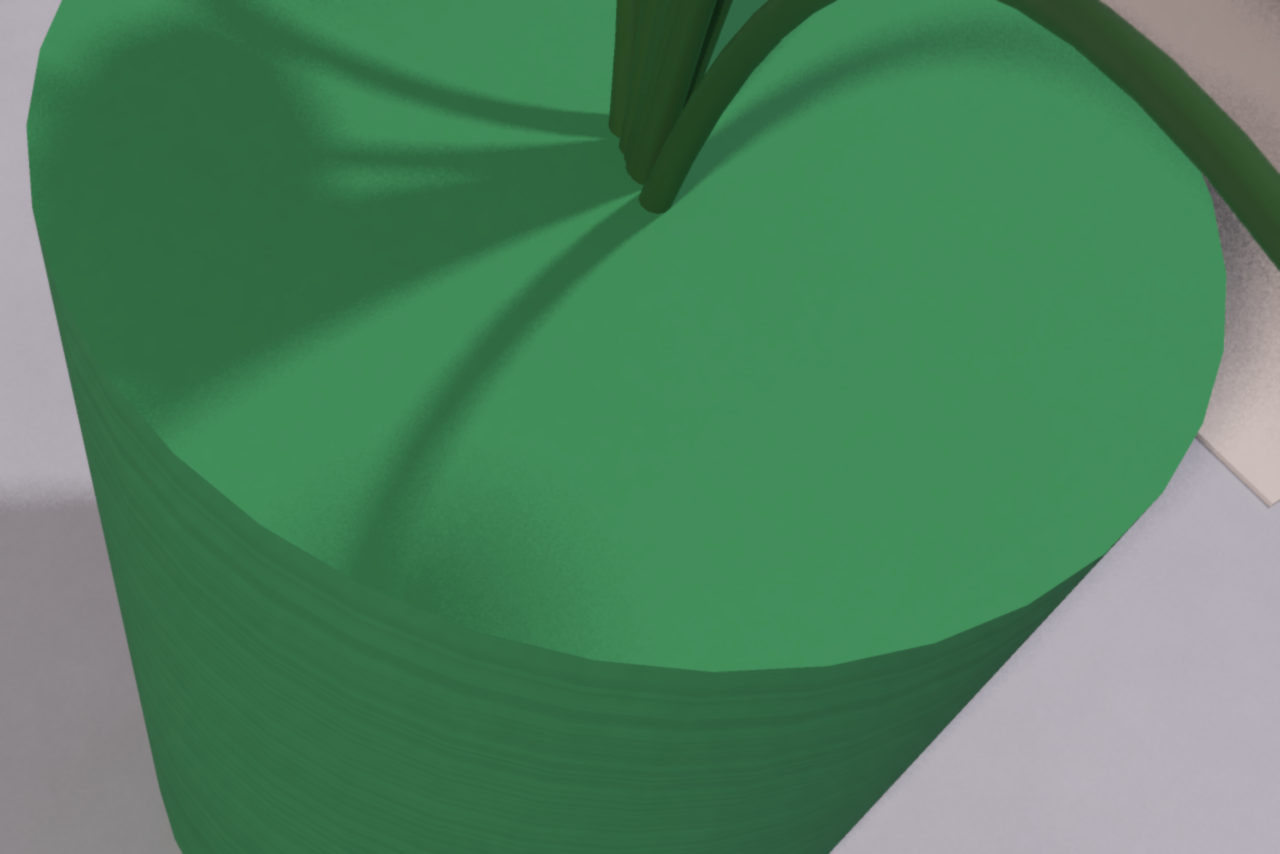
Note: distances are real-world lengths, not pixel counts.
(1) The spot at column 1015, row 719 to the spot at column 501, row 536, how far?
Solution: 17.9 centimetres
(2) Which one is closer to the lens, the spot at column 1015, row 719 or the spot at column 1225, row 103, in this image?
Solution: The spot at column 1015, row 719
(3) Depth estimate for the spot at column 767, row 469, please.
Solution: 30.7 centimetres
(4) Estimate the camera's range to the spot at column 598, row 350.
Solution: 31.3 centimetres
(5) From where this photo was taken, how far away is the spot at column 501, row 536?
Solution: 29.5 centimetres
